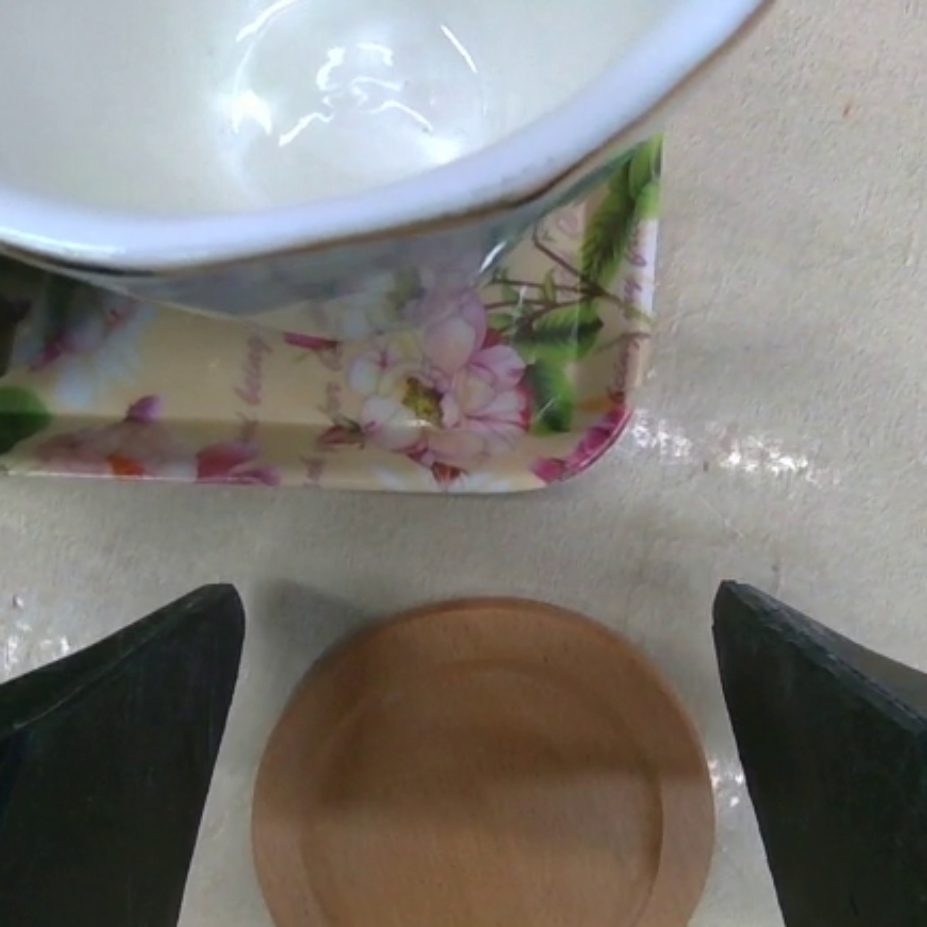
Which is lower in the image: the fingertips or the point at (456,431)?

the fingertips

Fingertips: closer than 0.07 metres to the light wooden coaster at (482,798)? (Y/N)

Y

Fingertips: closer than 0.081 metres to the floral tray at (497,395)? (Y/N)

Y

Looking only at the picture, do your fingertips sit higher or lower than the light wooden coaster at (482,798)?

higher

